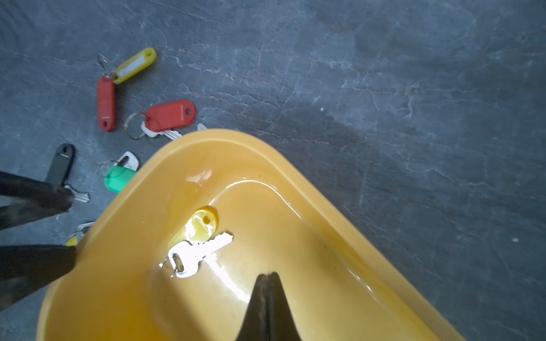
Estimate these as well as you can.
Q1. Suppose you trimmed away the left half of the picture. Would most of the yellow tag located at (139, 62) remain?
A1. no

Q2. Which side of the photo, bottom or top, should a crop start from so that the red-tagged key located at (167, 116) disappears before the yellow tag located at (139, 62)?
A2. bottom

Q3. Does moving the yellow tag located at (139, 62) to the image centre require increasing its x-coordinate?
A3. yes

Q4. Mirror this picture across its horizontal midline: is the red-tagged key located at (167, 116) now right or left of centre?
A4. left

